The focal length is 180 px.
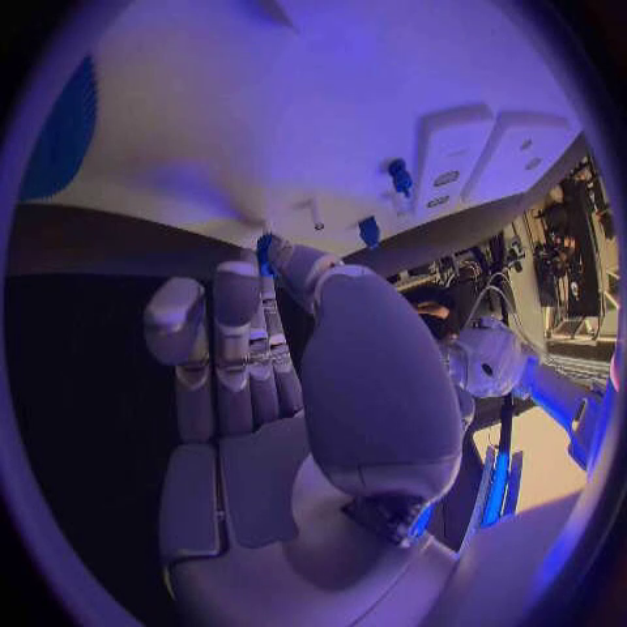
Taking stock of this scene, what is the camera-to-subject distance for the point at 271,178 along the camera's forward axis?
9.2 cm

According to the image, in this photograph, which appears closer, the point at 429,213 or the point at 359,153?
the point at 359,153

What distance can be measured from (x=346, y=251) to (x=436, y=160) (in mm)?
169

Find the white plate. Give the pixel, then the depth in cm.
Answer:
[327, 118], 6.3 cm

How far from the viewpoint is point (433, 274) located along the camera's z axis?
4.134ft

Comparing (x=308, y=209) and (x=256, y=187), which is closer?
(x=256, y=187)

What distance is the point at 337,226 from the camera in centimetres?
17.3

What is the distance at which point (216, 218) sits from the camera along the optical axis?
0.357 ft

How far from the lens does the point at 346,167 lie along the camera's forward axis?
98 millimetres

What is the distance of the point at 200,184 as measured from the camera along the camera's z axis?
0.078m

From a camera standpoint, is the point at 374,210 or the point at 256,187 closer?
the point at 256,187

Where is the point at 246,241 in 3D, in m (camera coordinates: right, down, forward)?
(-0.057, -0.053, 0.150)

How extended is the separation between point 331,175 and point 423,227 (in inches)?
7.68

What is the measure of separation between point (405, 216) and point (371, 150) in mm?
114

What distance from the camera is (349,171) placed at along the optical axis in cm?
10.2

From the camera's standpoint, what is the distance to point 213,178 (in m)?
0.077

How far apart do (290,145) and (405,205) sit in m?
0.134

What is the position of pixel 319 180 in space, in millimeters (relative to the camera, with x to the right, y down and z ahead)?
(7, -71, 105)
